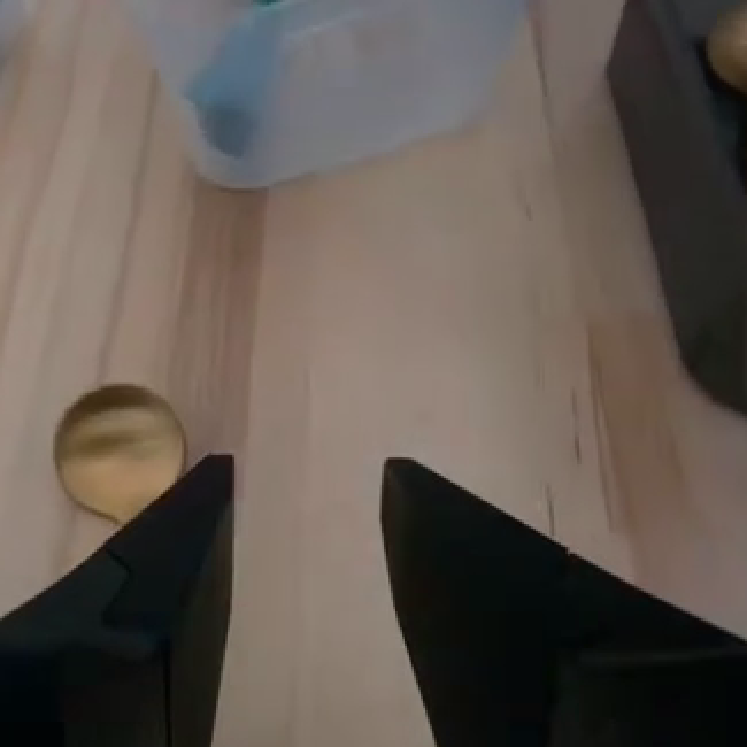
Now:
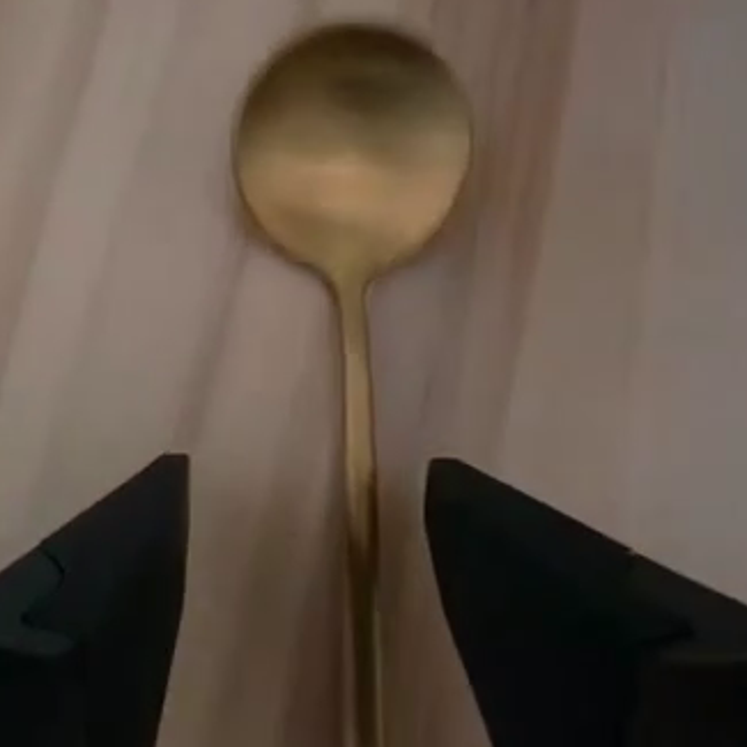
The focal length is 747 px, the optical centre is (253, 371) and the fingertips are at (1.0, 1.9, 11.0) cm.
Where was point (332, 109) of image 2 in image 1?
[105, 432]
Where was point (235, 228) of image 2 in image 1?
[66, 500]
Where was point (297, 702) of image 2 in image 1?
out of view
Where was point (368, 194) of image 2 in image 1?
[132, 476]
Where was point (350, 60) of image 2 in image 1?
[111, 416]
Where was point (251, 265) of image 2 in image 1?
[77, 518]
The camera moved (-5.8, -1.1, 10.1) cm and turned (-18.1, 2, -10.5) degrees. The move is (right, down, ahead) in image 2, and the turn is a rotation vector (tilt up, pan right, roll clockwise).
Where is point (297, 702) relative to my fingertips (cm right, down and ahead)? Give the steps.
Same point in image 1: out of view, so can't triangulate
Estimated depth: about 11.2 cm
Right of the camera = (x - centre x) * depth / focal length = (297 - 253) * 11.2 / 747 = 0.7 cm
Down from the camera = (y - centre y) * depth / focal length = (702 - 371) * 11.2 / 747 = 5.0 cm
Offset = (right, down, depth) - fingertips = (0.7, 5.0, 11.2) - (1.0, 1.9, 11.0) = (-0.3, 3.1, 0.2) cm
Would the fingertips close on that exact spot? no
